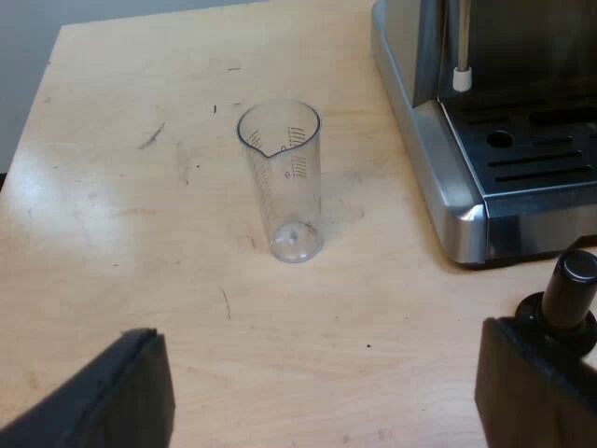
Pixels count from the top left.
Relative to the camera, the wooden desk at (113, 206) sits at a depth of 47.2 cm.
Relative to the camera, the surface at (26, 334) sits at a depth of 39.6 cm.
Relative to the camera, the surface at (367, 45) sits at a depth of 60.7 cm.
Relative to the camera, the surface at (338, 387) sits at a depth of 35.3 cm.
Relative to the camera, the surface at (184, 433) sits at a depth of 34.2 cm.
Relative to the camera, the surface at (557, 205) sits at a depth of 36.8 cm.
